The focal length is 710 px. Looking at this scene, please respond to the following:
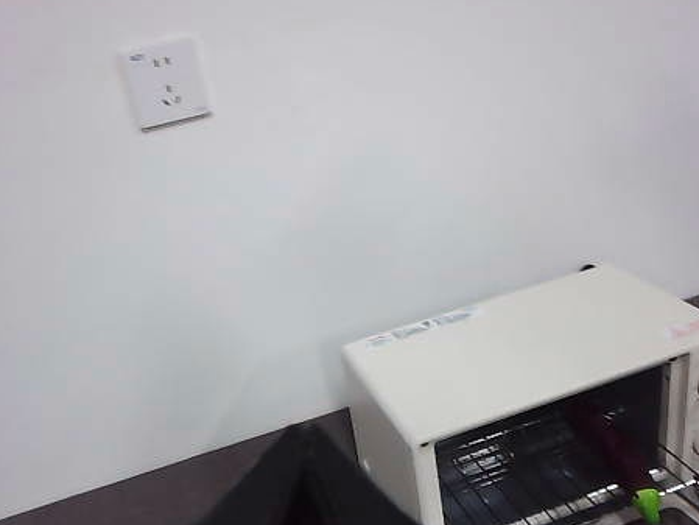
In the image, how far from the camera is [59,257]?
2.767ft

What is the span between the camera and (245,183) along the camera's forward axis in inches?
35.08

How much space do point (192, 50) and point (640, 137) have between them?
25.76 inches

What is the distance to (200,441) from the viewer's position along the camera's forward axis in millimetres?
996

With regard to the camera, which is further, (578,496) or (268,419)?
(268,419)

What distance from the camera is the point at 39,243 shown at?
2.723 feet

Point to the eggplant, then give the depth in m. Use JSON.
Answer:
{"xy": [617, 454], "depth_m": 0.713}

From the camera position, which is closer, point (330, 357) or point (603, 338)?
point (603, 338)

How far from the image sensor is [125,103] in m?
0.813

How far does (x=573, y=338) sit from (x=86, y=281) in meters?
0.574

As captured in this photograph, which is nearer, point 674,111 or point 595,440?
point 595,440

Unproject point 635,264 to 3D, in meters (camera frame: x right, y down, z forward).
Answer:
(0.450, 0.004, 1.154)

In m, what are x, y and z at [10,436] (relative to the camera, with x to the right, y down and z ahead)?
(-0.445, 0.229, 0.893)

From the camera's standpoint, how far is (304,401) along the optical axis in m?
1.034

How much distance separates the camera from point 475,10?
36.34 inches

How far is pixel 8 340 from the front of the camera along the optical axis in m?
0.853

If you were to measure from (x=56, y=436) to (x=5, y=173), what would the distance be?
1.171 feet

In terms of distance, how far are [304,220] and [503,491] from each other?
0.414m

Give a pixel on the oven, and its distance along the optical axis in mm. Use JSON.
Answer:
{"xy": [542, 399], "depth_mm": 664}
